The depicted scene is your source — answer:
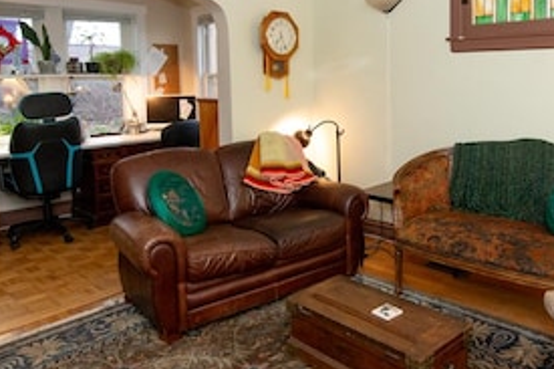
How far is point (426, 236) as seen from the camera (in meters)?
3.15

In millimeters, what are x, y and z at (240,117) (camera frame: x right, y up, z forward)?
(-276, 586, 4480)

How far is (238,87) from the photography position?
174 inches

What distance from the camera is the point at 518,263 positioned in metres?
2.70

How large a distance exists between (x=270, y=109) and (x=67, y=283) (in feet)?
6.58

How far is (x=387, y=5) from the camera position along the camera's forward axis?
12.7 ft

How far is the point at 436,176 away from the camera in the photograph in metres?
3.57

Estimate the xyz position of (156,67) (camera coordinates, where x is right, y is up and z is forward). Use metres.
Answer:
(-1.30, 1.34, 5.99)

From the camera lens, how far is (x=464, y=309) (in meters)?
3.10

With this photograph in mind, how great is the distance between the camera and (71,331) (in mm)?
3200

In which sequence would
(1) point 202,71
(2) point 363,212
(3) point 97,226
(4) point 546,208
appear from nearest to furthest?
(4) point 546,208
(2) point 363,212
(3) point 97,226
(1) point 202,71

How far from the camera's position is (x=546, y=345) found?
264 centimetres

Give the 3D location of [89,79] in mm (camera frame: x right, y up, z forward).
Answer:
(-1885, 1130, 5690)

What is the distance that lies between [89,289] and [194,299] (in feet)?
3.56

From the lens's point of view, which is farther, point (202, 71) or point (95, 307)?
point (202, 71)

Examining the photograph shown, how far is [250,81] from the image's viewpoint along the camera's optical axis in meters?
4.48

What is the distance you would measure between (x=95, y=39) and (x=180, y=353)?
4016 millimetres

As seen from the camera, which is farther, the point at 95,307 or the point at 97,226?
the point at 97,226

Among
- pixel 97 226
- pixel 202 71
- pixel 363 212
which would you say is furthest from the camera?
pixel 202 71

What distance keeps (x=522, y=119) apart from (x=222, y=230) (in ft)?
7.04

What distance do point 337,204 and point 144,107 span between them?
10.4 ft

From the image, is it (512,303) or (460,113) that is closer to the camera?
(512,303)

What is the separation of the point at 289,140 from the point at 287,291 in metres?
1.13
